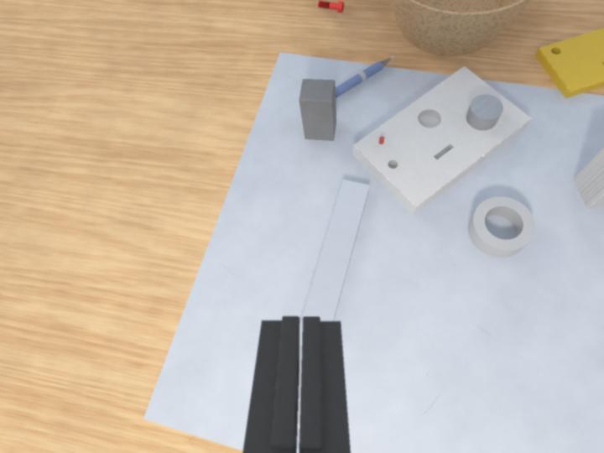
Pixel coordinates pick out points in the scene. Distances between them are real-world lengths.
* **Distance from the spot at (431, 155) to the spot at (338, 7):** 23 centimeters
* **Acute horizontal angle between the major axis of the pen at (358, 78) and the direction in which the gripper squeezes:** 35 deg
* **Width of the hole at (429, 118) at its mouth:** 2 centimeters
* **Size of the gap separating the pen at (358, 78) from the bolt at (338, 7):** 9 centimeters
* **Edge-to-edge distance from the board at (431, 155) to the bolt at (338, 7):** 16 centimeters
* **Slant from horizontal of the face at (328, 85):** 0 deg
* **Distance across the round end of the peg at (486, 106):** 3 centimeters
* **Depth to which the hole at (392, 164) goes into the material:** 1 centimeter
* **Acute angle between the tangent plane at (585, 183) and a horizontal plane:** 90 deg
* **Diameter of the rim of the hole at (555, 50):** 1 centimeter
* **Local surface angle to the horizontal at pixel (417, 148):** 0 deg
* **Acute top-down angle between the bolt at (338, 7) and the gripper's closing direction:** 16 deg
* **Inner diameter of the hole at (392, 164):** 1 centimeter
